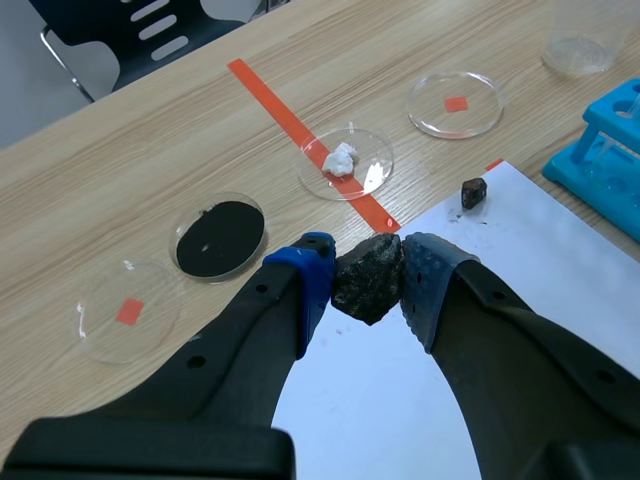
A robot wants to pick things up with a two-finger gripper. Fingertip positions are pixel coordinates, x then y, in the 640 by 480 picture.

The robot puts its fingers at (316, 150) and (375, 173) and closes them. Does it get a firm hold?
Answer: Yes

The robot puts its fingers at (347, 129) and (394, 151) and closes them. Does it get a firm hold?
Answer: No

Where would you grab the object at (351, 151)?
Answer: [[323, 155], [365, 173]]

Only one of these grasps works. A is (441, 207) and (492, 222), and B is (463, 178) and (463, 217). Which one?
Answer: B

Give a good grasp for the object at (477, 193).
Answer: [[447, 191], [497, 202]]

